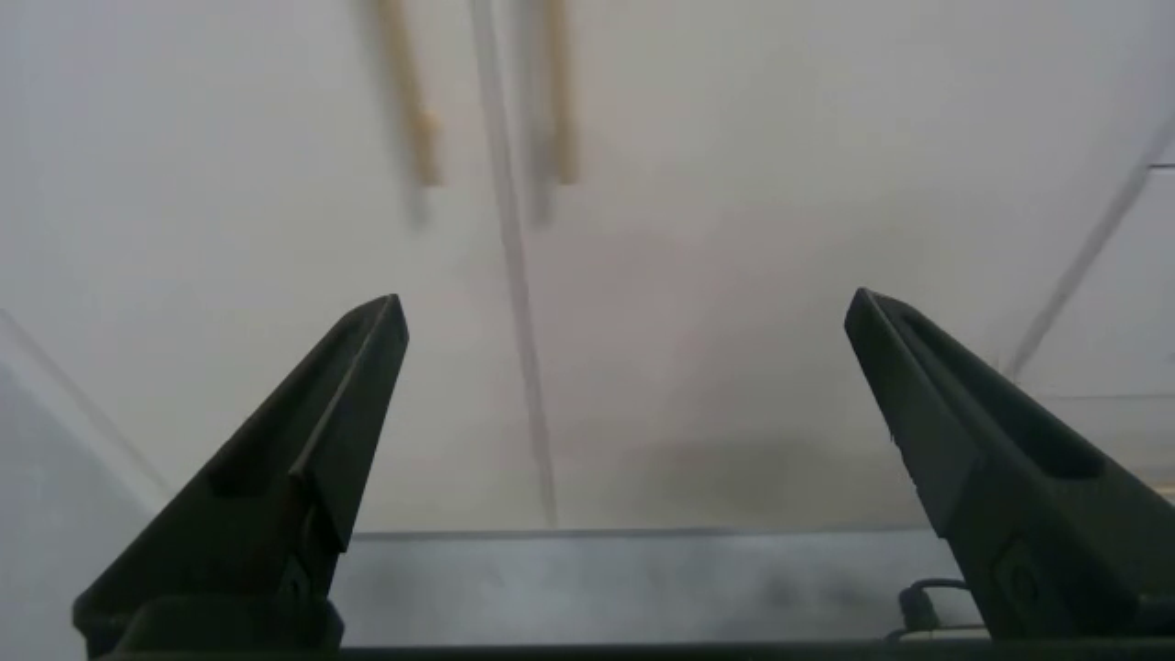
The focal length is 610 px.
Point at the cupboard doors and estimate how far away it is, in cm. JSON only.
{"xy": [735, 274], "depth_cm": 43.9}
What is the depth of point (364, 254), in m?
0.422
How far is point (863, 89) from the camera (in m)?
0.343
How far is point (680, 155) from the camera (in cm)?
37.1
